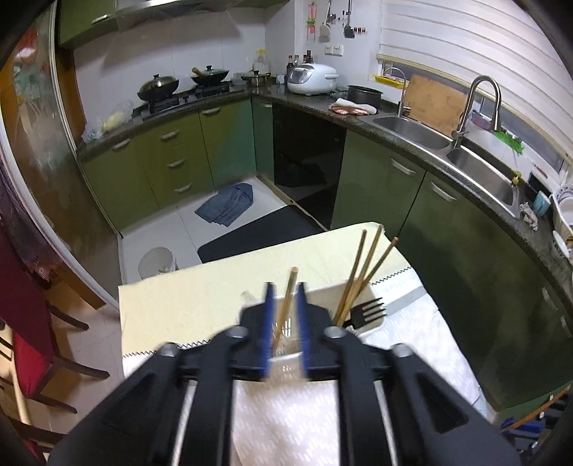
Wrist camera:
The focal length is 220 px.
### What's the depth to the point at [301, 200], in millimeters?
about 1496 mm

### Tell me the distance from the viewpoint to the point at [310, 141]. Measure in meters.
about 1.117 m

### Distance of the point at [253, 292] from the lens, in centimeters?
about 39.4 cm

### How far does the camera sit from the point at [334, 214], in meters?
about 1.251 m

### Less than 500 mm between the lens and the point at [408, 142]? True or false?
false

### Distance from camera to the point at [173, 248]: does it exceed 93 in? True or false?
false

